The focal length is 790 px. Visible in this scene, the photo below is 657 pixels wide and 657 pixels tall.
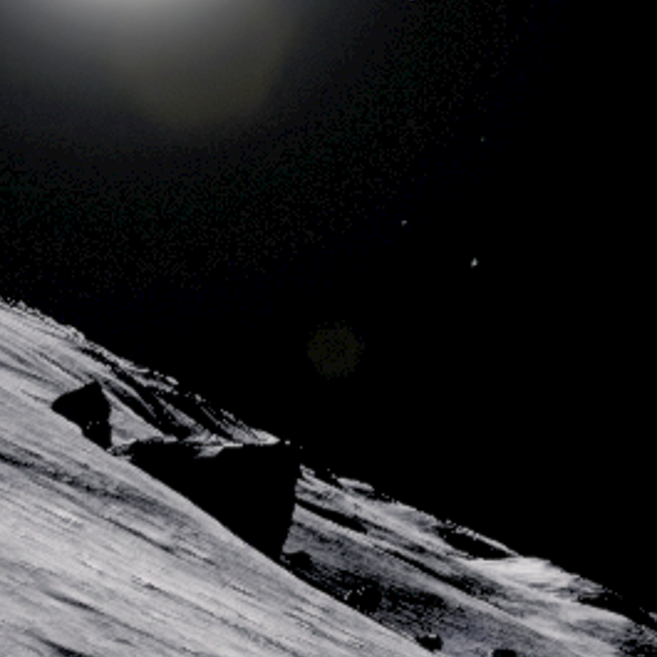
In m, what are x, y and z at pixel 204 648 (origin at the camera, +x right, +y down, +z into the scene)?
(-2.50, 6.53, 15.29)

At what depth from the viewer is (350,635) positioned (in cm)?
2386

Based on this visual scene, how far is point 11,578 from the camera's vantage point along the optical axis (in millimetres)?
13951

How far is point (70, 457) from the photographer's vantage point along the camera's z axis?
32.4 m

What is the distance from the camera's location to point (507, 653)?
3598 cm

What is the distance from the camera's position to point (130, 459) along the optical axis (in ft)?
161

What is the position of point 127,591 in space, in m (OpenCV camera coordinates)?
(-4.35, 5.82, 16.84)

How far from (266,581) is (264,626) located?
21.9 feet

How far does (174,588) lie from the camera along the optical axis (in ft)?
62.8

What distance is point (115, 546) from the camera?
2065cm

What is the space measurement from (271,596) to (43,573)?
1036 cm

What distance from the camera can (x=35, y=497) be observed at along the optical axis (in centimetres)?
2204

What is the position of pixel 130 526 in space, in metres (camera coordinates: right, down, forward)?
(-6.08, 6.32, 24.29)

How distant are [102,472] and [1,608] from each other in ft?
69.4

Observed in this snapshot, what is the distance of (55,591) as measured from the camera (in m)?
14.5
